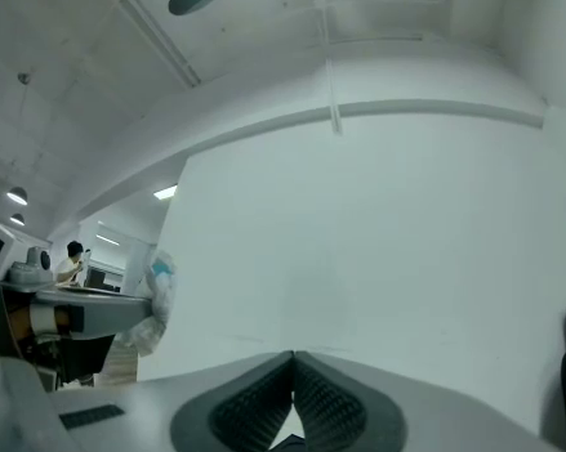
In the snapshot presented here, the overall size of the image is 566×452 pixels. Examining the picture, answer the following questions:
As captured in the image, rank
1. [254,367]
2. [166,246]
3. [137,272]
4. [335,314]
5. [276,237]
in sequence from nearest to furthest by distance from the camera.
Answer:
[254,367] → [335,314] → [276,237] → [166,246] → [137,272]

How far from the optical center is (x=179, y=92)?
2053 millimetres

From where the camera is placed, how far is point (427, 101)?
2.407ft

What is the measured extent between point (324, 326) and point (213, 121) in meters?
1.447

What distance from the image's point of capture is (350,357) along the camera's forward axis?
1.556 feet

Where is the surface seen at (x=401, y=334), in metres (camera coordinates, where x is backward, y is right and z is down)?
(-0.451, 0.346, 0.310)

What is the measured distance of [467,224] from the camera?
50.4cm

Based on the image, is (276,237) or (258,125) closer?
(276,237)

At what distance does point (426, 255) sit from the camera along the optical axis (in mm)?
522

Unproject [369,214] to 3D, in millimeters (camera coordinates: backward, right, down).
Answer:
(-654, 305, -47)

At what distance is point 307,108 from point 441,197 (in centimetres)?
77.7

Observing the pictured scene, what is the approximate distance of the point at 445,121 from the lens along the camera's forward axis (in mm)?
711

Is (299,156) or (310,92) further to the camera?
(310,92)

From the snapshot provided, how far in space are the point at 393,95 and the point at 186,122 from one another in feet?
5.009

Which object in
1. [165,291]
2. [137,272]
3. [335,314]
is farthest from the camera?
[137,272]

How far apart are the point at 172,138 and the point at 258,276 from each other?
146.6 centimetres

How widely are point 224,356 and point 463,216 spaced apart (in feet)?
3.279

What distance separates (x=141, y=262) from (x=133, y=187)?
3.029 m

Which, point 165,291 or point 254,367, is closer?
point 254,367

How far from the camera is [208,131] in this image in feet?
4.112

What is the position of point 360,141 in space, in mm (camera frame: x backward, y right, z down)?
(-819, 340, -393)

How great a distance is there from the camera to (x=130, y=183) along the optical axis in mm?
1658

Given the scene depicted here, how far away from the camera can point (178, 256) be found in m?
0.916
